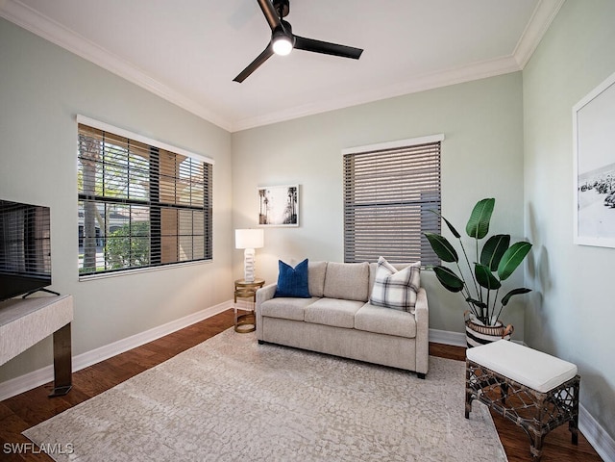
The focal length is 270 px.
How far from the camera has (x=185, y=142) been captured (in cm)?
362

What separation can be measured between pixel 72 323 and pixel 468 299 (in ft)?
12.1

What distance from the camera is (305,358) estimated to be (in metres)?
2.69

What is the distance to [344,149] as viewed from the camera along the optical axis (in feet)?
11.7

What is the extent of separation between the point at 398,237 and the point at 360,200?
26.4 inches

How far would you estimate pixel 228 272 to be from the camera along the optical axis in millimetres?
4320

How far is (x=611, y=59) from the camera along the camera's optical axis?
1.50 metres

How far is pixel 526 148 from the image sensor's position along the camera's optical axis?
2713 millimetres

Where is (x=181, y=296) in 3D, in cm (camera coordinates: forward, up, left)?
(351, -87, 167)

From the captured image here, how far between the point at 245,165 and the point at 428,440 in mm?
3961

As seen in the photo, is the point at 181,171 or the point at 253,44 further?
the point at 181,171

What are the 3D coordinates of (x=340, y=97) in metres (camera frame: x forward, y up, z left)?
(3.54, 1.77, -0.44)

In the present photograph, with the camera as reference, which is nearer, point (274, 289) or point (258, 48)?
point (258, 48)

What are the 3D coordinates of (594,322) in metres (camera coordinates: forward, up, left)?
(1.66, -0.57, -1.78)

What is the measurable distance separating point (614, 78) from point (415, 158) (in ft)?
5.95

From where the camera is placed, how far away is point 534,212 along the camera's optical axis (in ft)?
8.32

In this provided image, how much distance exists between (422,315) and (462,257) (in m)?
1.10

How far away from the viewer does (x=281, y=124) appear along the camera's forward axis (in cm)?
401

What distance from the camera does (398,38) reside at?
246cm

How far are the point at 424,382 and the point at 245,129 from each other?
4.07 m

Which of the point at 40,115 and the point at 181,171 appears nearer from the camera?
the point at 40,115
